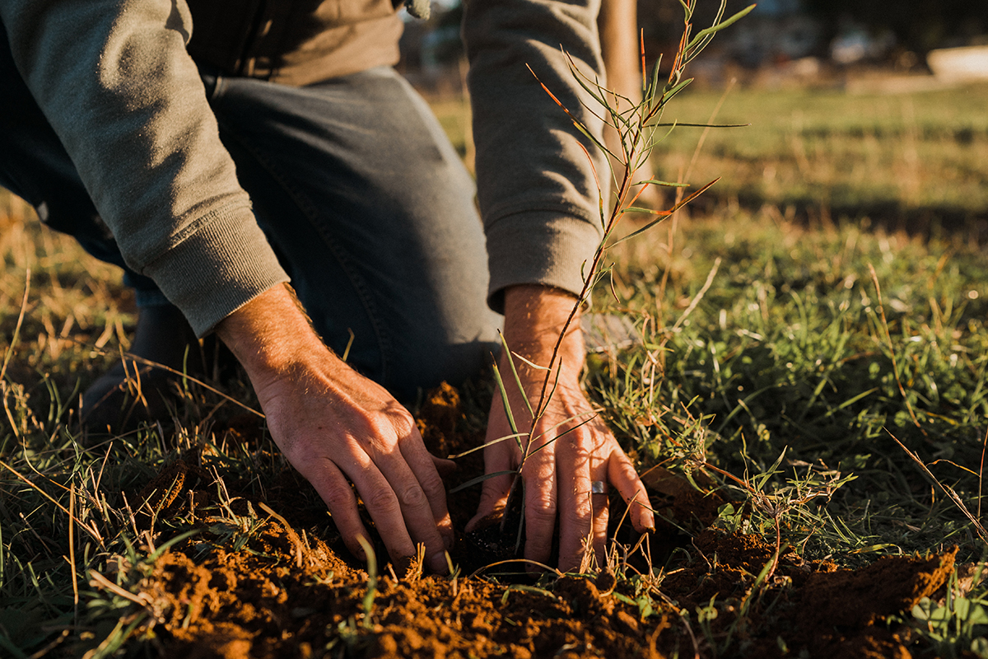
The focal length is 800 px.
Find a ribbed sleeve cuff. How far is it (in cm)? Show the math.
Position in the image: (217, 268)
Edge pixels: (169, 300), (266, 237)
Apparent span = √((266 − 169)² + (300 − 237)²) = 116 px
Actual span ≈ 8.5 cm
Distance = focal length × actual span ÷ apparent span = 800 × 8.5 ÷ 116 = 58.6 cm
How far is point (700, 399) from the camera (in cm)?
72.6
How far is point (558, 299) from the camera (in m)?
0.666
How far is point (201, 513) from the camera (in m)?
0.540
